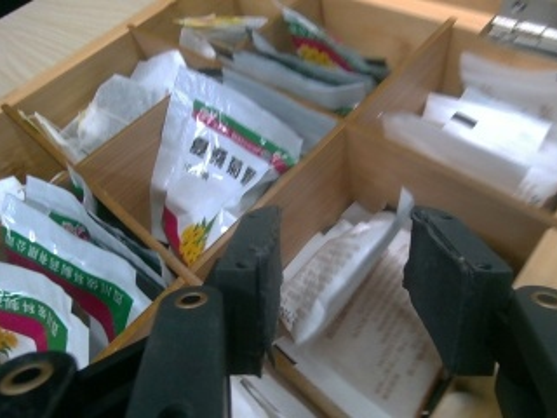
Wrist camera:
Q: depth from camera for the white sachet at column 338, row 269
A. 14 cm
B. 20 cm
A: A
Q: Can you tell how far the point at column 385, row 33 is from the camera?
A. 17 cm
B. 12 cm
A: A
Q: depth of the point at column 465, row 30
A. 7 cm
B. 14 cm
C. 4 cm
A: B
Q: What's the depth to the point at column 232, row 145?
A. 28 cm
B. 14 cm
C. 7 cm
D. 55 cm
A: B
Q: Report the point-to-point distance between the white sachet at column 338, row 269 and the point at column 232, row 145.
A. 6 cm
B. 24 cm
C. 12 cm
A: A
